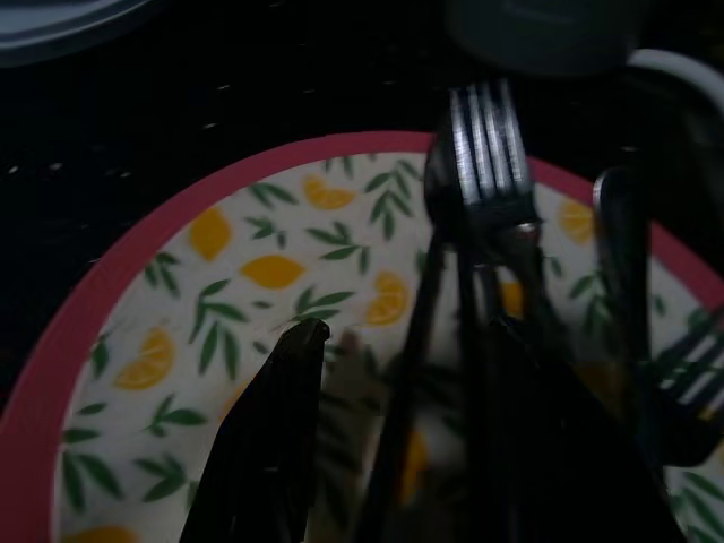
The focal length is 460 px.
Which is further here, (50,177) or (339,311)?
(50,177)

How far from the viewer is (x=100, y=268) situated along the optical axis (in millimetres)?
141

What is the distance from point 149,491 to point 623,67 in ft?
0.946

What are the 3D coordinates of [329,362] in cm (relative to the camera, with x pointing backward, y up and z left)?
(-13.9, -2.8, 1.1)

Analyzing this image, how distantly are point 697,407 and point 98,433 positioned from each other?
0.167m

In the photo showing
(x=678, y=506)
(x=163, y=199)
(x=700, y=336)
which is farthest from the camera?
(x=163, y=199)

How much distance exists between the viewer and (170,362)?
132 millimetres

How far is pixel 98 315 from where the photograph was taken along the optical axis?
0.133 m

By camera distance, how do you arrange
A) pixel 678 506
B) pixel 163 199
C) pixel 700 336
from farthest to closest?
pixel 163 199 > pixel 700 336 > pixel 678 506

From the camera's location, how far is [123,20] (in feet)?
0.794

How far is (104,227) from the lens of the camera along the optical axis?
17.2 centimetres

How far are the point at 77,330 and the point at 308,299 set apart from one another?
67 millimetres

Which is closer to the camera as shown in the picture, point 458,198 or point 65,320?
point 65,320

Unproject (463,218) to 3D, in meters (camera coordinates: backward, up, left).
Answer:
(-0.158, 0.017, -0.034)

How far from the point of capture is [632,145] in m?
0.221

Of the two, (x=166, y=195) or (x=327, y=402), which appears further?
(x=166, y=195)

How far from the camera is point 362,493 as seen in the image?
0.119 metres

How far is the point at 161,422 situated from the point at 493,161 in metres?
0.132

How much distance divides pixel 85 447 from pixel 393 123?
0.568 feet

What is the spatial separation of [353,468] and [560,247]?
0.106 m

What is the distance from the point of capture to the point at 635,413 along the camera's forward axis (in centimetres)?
13.1

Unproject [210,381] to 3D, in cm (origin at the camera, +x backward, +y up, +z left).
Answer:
(-13.1, -3.2, 4.5)

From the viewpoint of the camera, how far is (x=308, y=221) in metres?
0.165
